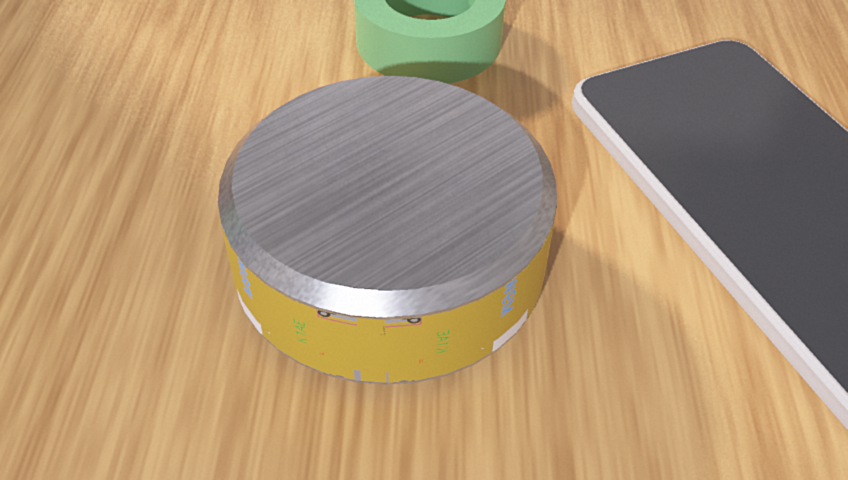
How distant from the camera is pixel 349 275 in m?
0.198

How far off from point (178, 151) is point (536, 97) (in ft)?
0.386

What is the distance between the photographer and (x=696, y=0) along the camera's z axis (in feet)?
1.108

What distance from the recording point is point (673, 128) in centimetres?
27.4

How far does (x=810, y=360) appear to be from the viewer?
218 millimetres

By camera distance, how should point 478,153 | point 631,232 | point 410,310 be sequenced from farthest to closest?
point 631,232 > point 478,153 > point 410,310

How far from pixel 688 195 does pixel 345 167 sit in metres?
0.101

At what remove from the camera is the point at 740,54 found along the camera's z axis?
301mm

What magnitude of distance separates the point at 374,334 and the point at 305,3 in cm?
17.5

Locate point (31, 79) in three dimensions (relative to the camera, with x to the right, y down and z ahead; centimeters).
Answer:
(-13.2, -5.4, 29.9)

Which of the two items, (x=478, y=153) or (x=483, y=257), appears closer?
(x=483, y=257)

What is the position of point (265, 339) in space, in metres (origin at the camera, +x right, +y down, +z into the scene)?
(-0.041, 0.026, 0.228)

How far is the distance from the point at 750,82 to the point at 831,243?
71 mm

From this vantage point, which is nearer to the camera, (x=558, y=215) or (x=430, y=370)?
(x=430, y=370)

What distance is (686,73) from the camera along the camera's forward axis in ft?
0.962

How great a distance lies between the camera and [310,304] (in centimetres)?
19.7

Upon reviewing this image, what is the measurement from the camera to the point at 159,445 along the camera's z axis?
20.8cm

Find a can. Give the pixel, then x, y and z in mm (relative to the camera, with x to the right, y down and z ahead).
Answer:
(388, 228), at (-8, -3, 207)
